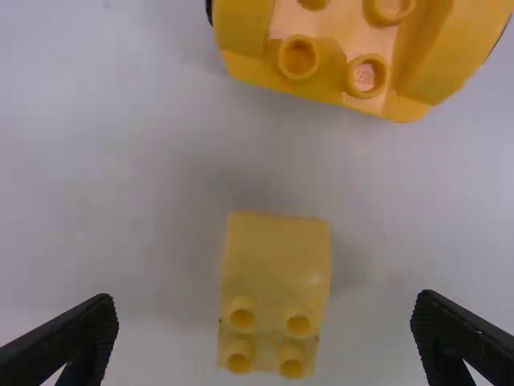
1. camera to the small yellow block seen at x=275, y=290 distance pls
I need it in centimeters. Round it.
Maybe 9 cm.
